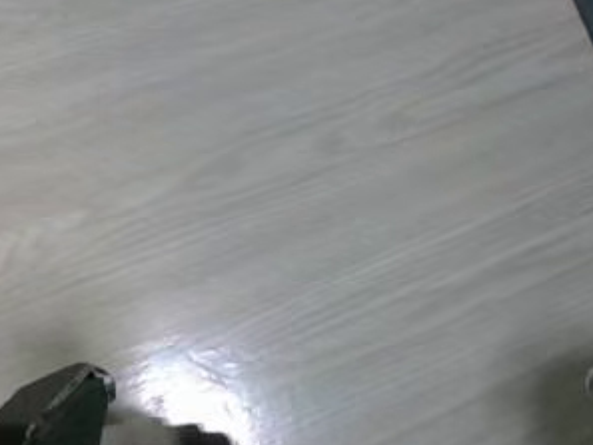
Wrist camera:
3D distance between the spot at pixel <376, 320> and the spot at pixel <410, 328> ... 1.0 inches
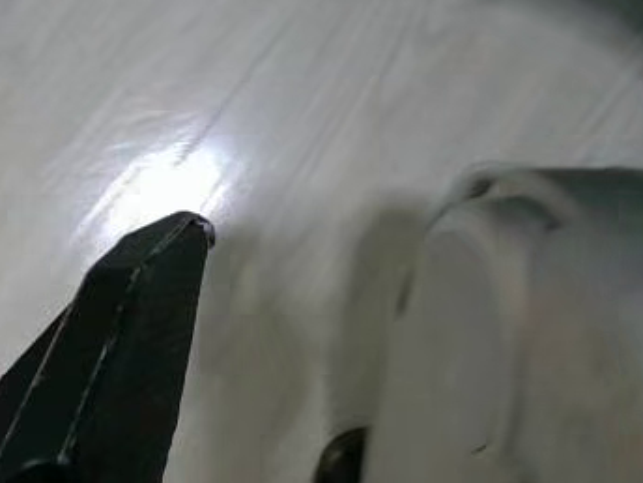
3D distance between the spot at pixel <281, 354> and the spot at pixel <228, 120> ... 5.8 inches
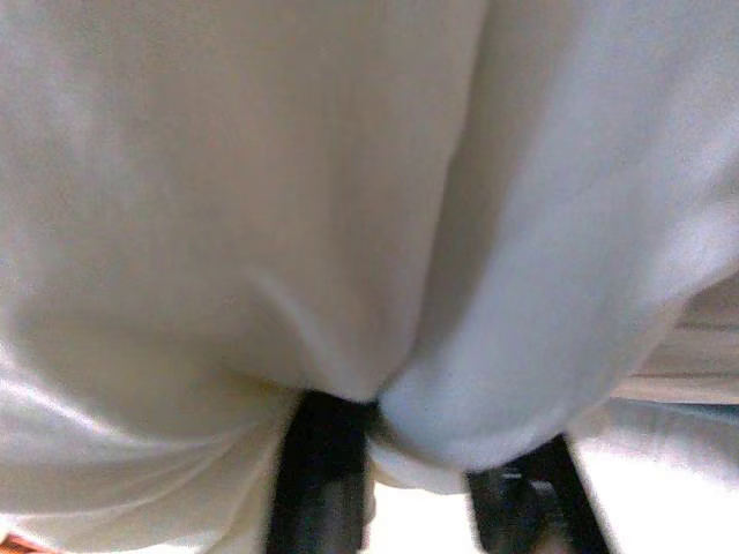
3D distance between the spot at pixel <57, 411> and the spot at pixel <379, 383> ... 1.7 inches
